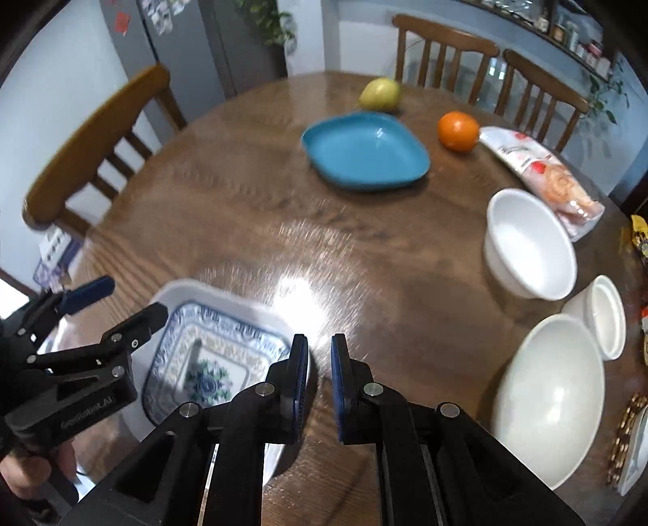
Query: Could you estimate how far the surface at column 531, row 269 is from the camera?
A) 57.2 centimeters B) 96.5 centimeters C) 20.1 centimeters D) 33.9 centimeters
Result: C
Query: What is the distance between the camera and the surface at column 359, row 140?
A) 47.8 centimeters B) 28.5 centimeters
Result: B
Query: depth from camera for the surface at column 268, row 250
A) 11.1 centimeters B) 49.0 centimeters C) 23.4 centimeters D) 102.6 centimeters
Result: C
Query: Along the viewing direction, how far away is the surface at column 501, row 265?
A) 18.1 centimeters B) 9.6 centimeters C) 34.0 centimeters D) 63.8 centimeters
Result: A
Query: Quick one: the surface at column 473, row 295 nearer the lens than the surface at column 484, row 143?
A) Yes B) No
Result: A
Query: Q: distance between the surface at column 359, row 140 and the surface at column 268, row 250?
A) 18.9 centimeters B) 11.6 centimeters
Result: A
Query: Give me the depth of the surface at column 182, row 309.
A) 19.3 centimeters B) 9.0 centimeters
Result: A
